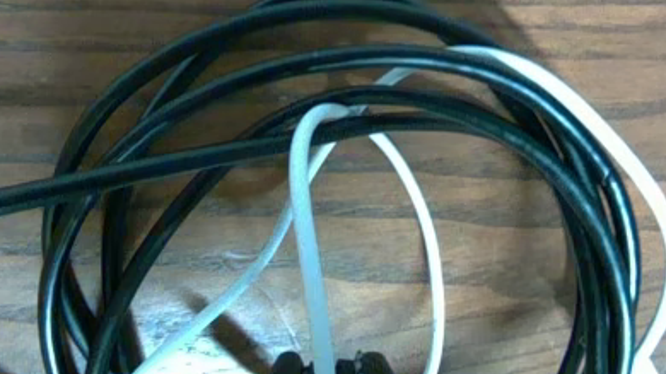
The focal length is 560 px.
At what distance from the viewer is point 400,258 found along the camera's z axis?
0.487ft

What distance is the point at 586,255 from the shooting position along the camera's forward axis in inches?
5.26

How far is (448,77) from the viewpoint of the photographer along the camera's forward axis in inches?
5.71

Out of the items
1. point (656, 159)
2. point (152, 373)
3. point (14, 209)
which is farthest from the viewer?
point (656, 159)

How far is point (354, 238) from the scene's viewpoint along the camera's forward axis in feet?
0.474

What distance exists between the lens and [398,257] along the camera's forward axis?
5.84 inches

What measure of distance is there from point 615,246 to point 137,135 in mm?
106

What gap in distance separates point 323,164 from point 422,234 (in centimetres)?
3.4

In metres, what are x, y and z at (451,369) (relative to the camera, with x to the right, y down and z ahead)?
(0.033, 0.052, 0.157)

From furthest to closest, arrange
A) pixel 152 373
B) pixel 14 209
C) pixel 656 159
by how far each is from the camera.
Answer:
pixel 656 159, pixel 152 373, pixel 14 209

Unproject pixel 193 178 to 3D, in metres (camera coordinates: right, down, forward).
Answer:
(-0.031, -0.002, 0.124)

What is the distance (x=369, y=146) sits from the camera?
5.62 inches

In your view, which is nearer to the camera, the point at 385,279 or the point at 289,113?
the point at 289,113

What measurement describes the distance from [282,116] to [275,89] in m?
0.011

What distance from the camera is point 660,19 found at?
6.39 inches

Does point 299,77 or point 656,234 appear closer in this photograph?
point 299,77

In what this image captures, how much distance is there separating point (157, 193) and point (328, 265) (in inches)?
1.81

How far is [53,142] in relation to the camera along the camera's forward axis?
12.3cm

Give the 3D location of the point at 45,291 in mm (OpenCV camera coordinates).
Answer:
(-61, 22, 117)

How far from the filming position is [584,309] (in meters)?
0.133

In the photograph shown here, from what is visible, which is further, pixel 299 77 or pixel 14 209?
pixel 299 77

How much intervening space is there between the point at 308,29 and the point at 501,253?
0.081m

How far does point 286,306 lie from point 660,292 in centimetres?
11.8
